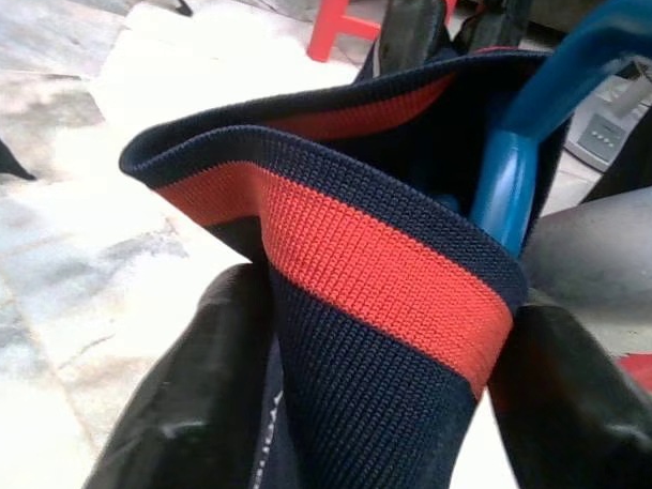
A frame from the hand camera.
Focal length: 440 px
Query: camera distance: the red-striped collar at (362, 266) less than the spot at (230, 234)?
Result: Yep.
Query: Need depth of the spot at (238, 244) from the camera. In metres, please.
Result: 0.090m.
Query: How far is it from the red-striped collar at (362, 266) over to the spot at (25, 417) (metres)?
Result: 0.822m.
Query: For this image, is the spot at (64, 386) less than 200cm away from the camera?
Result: Yep.
